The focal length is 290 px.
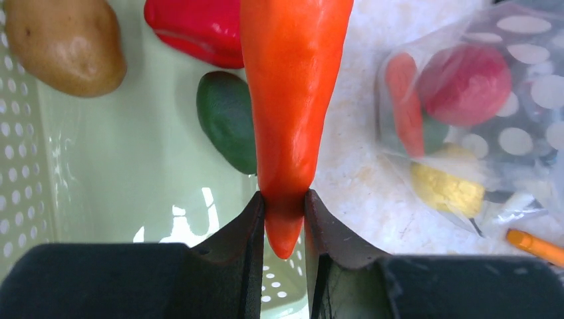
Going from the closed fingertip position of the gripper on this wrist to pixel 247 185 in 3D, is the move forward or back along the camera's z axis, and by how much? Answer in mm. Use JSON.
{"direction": "forward", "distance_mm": 151}

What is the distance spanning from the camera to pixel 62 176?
9.40 inches

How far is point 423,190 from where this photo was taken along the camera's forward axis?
32.2 cm

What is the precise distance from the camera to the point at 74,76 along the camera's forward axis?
0.649 ft

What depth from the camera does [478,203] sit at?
0.301 m

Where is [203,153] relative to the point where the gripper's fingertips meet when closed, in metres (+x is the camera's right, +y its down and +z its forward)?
(-0.082, -0.025, 0.132)

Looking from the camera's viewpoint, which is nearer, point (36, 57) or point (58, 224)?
point (36, 57)

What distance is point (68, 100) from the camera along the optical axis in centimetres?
23.5

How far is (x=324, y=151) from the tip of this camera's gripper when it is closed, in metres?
0.193

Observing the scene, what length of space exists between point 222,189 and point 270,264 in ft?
0.301

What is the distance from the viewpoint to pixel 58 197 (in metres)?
0.239

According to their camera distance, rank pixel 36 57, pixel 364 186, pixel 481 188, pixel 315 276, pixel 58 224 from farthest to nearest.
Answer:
pixel 364 186 → pixel 481 188 → pixel 58 224 → pixel 36 57 → pixel 315 276

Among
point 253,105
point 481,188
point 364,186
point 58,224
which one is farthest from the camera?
point 364,186

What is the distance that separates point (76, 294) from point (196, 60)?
270 millimetres

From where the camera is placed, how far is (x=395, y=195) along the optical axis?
38.3 cm

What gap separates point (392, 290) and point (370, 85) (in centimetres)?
34.4

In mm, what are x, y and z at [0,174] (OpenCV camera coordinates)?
(-176, 9, 175)

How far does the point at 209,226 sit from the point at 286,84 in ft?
0.733

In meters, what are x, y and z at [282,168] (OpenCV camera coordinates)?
(-0.002, 0.004, 0.125)

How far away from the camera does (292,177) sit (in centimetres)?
12.8

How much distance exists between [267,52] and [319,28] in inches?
0.76

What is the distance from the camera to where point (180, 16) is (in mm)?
209

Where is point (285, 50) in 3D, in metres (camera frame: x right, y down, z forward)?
(0.000, -0.036, 0.096)

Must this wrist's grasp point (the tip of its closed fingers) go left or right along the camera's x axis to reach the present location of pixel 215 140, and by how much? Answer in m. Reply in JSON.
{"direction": "left", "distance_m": 0.060}

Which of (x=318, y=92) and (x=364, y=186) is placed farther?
(x=364, y=186)

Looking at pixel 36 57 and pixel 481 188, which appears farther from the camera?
pixel 481 188

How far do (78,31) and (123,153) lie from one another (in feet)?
0.341
